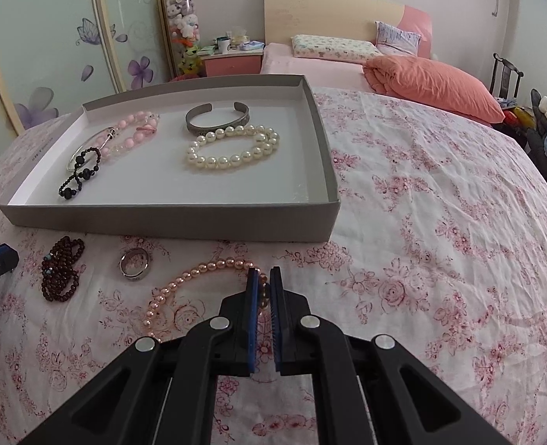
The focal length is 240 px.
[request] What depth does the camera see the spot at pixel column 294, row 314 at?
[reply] Its depth is about 80 mm.
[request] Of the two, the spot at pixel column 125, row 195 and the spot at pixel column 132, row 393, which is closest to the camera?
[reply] The spot at pixel column 132, row 393 is nearer.
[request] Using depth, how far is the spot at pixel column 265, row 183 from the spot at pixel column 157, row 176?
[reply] About 91 mm, straight-line.
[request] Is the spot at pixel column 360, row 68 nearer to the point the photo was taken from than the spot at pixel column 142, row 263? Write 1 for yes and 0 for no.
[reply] 0
